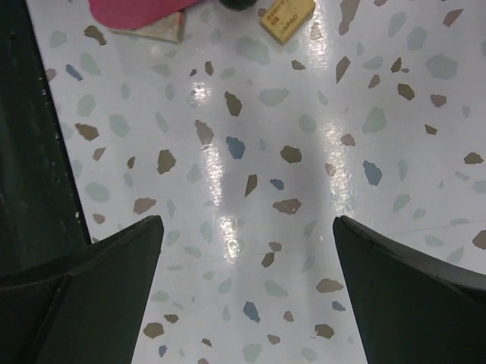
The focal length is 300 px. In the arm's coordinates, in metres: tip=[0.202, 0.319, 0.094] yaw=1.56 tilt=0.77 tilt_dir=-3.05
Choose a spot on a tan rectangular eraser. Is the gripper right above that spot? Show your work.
Tan rectangular eraser: at (285, 17)
Where the gripper would land: (258, 198)
Error right in the picture ≈ 0.020 m
Error up in the picture ≈ 0.125 m
Picture right, in the arm's axes = (cos(yaw), sin(yaw)) = (cos(1.56), sin(1.56)) = (0.011, 1.000)
Picture up, in the arm's axes = (-sin(yaw), cos(yaw)) = (-1.000, 0.011)
Move = error right × picture right + error up × picture up = 0.020 × (0.011, 1.000) + 0.125 × (-1.000, 0.011) = (-0.125, 0.021) m
Target = tip + move = (0.202, 0.319) + (-0.125, 0.021) = (0.077, 0.340) m
Length of the move = √((-0.125)² + 0.021²) = 0.127 m
Lined up (within 0.02 m)? 0.127 ≥ 0.02, so no
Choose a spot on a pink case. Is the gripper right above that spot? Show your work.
Pink case: at (117, 14)
Where the gripper would land: (258, 198)
Error right in the picture ≈ -0.086 m
Error up in the picture ≈ 0.121 m
Picture right, in the arm's axes = (cos(yaw), sin(yaw)) = (cos(1.56), sin(1.56)) = (0.011, 1.000)
Picture up, in the arm's axes = (-sin(yaw), cos(yaw)) = (-1.000, 0.011)
Move = error right × picture right + error up × picture up = -0.086 × (0.011, 1.000) + 0.121 × (-1.000, 0.011) = (-0.122, -0.085) m
Target = tip + move = (0.202, 0.319) + (-0.122, -0.085) = (0.080, 0.234) m
Length of the move = √((-0.122)² + (-0.085)²) = 0.149 m
Lined up (within 0.02 m)? 0.149 ≥ 0.02, so no
